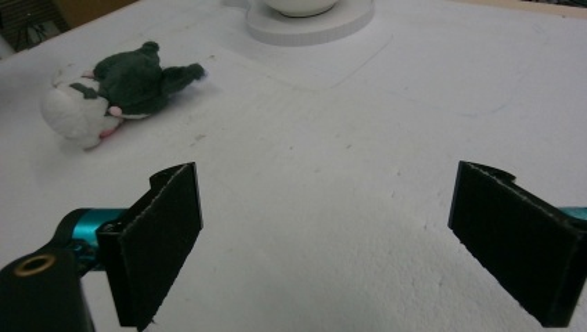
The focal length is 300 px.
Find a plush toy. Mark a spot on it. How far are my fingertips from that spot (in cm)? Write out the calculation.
Where the fingertips would meet: at (316, 183), depth ≈ 11.2 cm
Plush toy: at (74, 107), depth ≈ 23.7 cm
Ahead = object depth − fingertip depth = 23.7 − 11.2 = 12.5 cm
Right of the fingertips ≈ -18.3 cm
Down from the fingertips ≈ -5.3 cm
Straight-line distance = √(ahead² + right² + down²) = √(12.5² + (-18.3)² + (-5.3)²) = 22.8 cm
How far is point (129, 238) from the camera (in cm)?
6.3
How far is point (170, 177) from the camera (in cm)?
8.4
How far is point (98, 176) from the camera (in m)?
0.241
